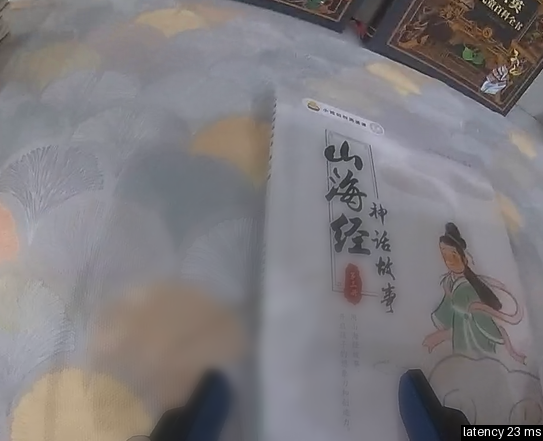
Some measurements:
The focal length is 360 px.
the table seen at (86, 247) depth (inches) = 5.1
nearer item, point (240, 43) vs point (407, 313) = point (407, 313)
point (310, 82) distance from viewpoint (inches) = 9.3
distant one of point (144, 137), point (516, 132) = point (516, 132)
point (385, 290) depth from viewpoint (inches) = 6.2
